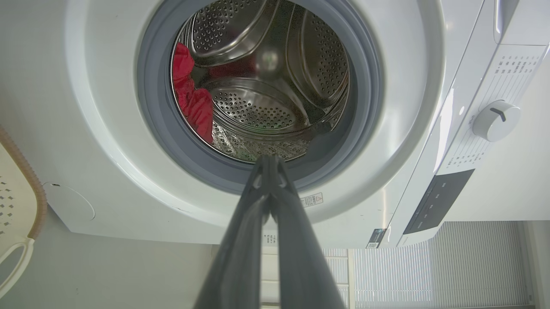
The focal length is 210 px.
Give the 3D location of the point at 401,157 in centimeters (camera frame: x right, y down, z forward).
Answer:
(20.0, 1.4, 32.6)

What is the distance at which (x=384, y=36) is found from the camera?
253mm

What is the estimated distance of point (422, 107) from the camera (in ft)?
0.934

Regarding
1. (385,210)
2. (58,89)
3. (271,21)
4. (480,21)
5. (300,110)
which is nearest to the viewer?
(480,21)

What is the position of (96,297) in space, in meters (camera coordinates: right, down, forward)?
(-0.496, 0.422, 0.568)

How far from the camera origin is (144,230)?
1.467ft

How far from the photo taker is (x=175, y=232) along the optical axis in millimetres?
441

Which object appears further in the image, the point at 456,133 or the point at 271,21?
the point at 271,21

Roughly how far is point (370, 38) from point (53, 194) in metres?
0.620

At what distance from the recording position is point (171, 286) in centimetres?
98.3

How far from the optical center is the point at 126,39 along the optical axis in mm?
268

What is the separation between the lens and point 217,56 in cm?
63.1

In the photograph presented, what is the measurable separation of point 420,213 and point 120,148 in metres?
0.549

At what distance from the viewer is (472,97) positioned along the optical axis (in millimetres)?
274

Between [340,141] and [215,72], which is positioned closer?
[340,141]

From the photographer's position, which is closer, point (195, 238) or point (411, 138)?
point (411, 138)

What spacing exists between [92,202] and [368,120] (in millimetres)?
528

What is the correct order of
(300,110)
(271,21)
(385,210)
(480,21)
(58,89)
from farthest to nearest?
(300,110), (271,21), (385,210), (58,89), (480,21)

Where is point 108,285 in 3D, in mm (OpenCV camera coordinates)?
(-496, 415, 617)

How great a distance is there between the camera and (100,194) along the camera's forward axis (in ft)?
1.292

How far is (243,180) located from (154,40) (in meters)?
0.255

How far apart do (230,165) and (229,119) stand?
35.9 centimetres

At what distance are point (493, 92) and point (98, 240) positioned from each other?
36.25 inches
